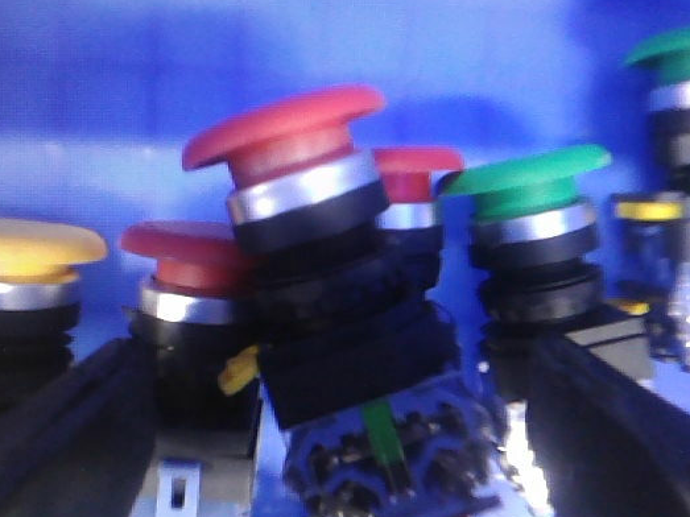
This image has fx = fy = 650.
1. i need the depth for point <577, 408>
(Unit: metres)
About 0.091 metres from the camera.
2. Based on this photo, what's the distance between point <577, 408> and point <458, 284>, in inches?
~3.0 inches
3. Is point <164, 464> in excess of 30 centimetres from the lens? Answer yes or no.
no
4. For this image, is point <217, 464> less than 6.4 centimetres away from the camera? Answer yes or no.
no
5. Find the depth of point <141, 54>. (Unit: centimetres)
Roughly 15.8 centimetres from the viewpoint.
